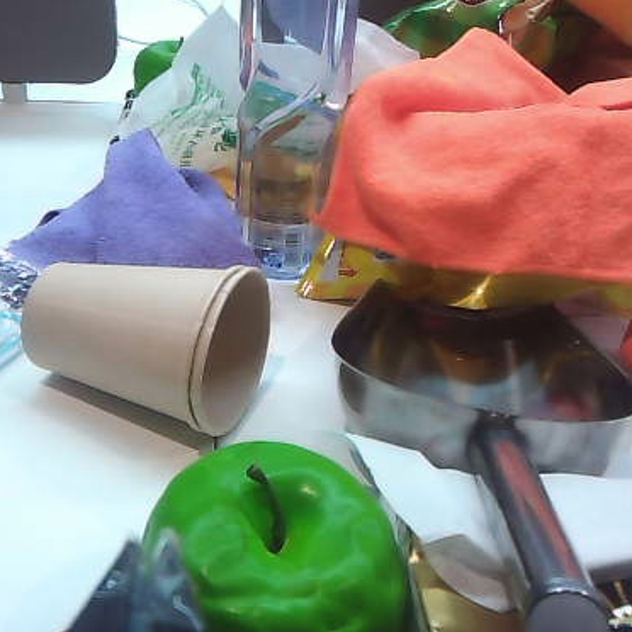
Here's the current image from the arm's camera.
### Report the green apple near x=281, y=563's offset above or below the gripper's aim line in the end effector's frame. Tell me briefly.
You'd move 6.7cm down.

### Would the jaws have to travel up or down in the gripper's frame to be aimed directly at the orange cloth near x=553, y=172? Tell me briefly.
Move down.

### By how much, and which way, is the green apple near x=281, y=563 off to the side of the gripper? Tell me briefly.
2.3cm to the right, more or less.

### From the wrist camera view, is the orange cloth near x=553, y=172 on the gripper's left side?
No.

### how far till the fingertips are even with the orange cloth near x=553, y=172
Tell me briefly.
26.1cm along the approach axis.

